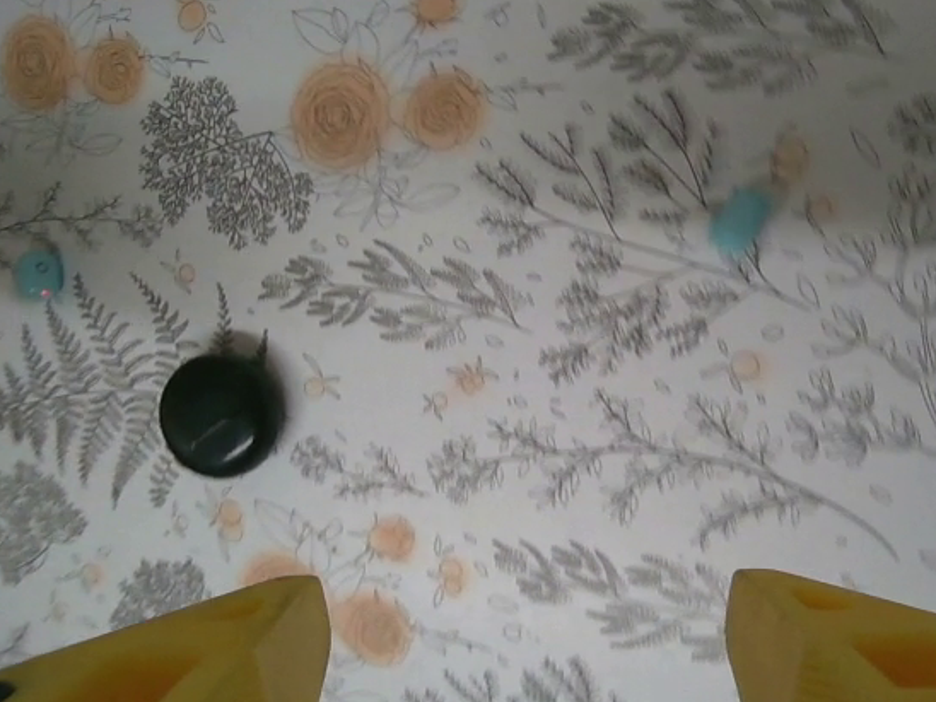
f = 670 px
Using pixel coordinates with the origin at the top-left corner, does the turquoise earbud seen at (745, 219) have a larger x value than the black puck? Yes.
Moving from the turquoise earbud seen at (745, 219) to the black puck, does the horizontal pixel coordinate increase? No.
